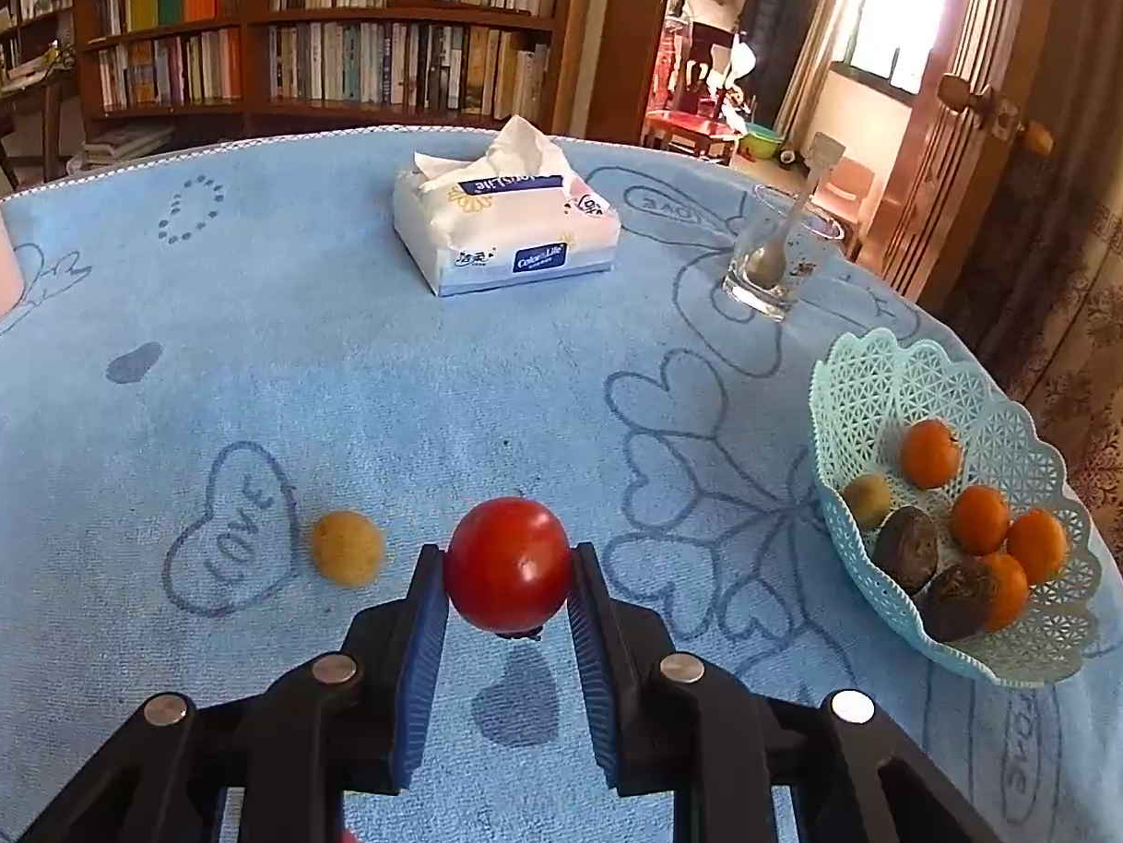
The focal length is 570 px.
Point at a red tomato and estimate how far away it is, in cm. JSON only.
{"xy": [509, 564], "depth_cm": 10.7}
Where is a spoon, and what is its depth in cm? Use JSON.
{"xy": [776, 260], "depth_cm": 34.1}
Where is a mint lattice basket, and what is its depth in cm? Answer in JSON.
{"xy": [873, 380], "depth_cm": 27.6}
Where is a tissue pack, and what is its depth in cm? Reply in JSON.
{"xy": [504, 223], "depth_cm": 31.6}
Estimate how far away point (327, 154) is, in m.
0.399
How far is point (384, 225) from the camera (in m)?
0.373
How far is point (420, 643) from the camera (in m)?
0.085
